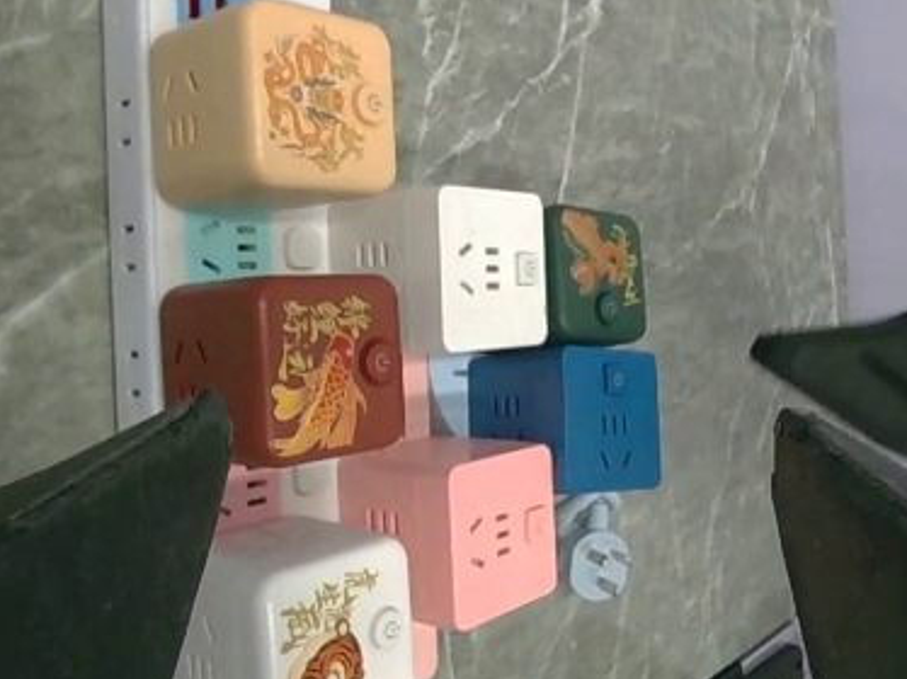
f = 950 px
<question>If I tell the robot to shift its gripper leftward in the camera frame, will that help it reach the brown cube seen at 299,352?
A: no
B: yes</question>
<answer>B</answer>
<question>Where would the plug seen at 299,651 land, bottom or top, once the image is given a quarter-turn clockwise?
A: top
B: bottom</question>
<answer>A</answer>
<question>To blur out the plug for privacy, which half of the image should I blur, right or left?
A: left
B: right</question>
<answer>A</answer>
